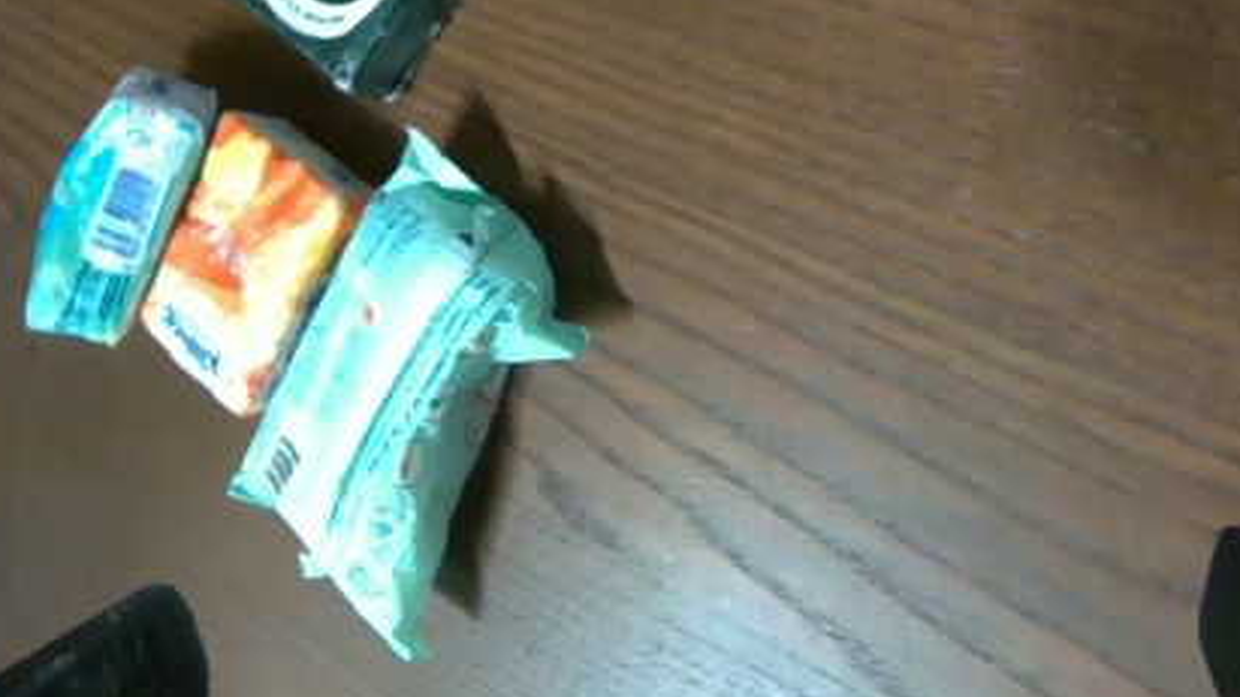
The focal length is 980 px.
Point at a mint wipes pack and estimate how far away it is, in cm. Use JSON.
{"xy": [435, 306], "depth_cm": 24.3}
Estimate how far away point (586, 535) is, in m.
0.26
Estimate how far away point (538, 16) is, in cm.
27.0
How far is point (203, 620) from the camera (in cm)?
32.0
